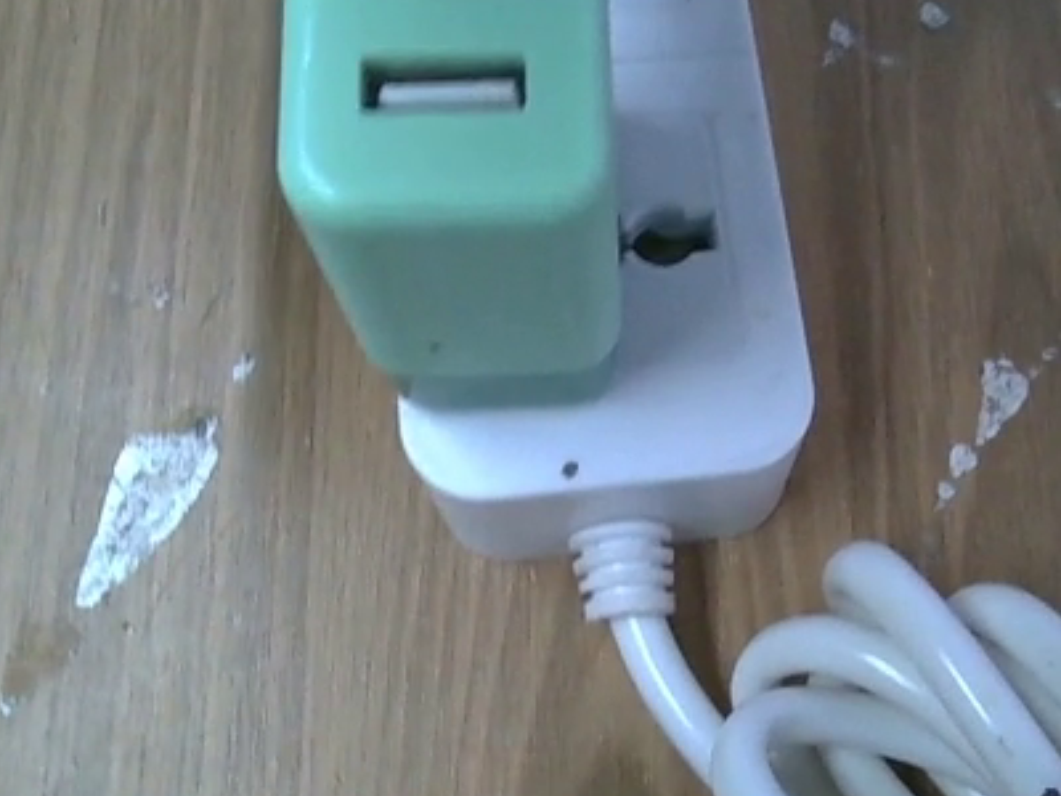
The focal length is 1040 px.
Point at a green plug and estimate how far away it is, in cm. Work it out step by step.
Location: (446, 139)
Opposite edges: (279, 140), (611, 140)
Apparent span = 611 - 279 = 332 px
Physical span ~ 2.5 cm
Depth = focal length * physical span / apparent span = 1040 * 2.5 / 332 = 7.8 cm
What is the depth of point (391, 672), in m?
0.142
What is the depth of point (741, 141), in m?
0.130
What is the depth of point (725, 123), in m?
0.130
